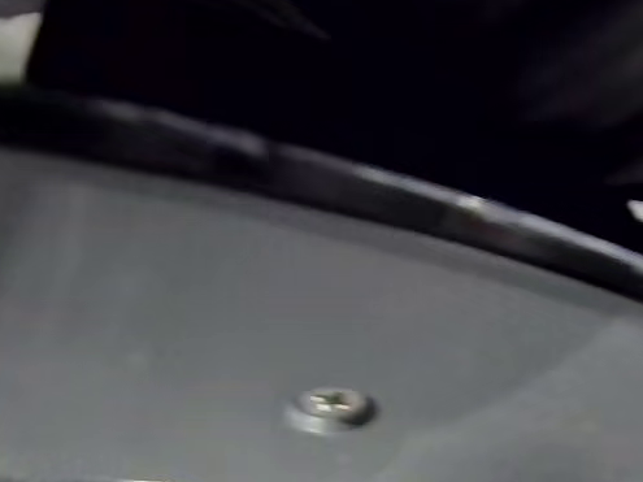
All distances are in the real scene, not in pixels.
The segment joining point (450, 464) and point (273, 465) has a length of 27 millimetres.
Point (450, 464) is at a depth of 55 millimetres.
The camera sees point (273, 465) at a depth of 58 millimetres.
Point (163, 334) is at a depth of 47 millimetres.
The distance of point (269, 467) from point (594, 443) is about 49 millimetres.
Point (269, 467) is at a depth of 58 millimetres.
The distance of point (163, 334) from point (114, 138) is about 22 millimetres.
